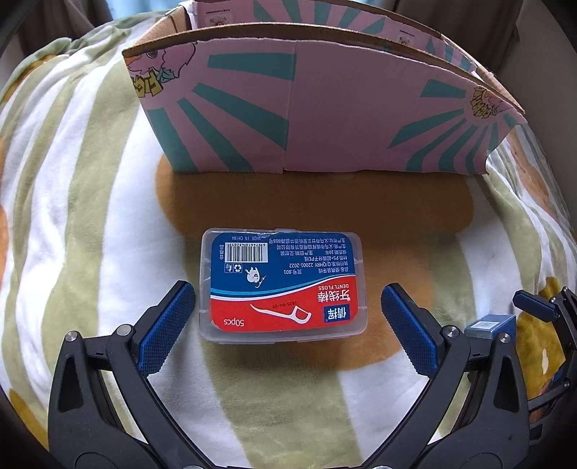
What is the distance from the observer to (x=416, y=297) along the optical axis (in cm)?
13.0

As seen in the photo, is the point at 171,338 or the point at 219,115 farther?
the point at 219,115

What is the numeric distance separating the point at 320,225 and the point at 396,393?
0.14 meters

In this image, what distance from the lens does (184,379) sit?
9.1cm

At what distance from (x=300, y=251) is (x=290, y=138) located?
70mm

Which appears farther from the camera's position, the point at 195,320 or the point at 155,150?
the point at 155,150

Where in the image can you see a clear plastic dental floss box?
(284, 285)

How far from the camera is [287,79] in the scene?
9.2cm

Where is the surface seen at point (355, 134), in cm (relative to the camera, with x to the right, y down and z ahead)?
(4.2, -5.5, 12.9)

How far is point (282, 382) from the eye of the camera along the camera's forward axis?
0.10 metres

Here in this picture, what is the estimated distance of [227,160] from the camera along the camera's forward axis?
143 mm

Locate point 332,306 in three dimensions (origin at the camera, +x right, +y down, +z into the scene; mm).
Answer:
(20, 39, 95)

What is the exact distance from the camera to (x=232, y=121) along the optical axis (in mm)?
113

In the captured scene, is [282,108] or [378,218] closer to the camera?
[282,108]

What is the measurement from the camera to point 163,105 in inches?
3.69

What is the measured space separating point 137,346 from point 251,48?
126 millimetres

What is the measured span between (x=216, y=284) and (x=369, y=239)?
0.327 ft

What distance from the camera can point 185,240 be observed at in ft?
0.42
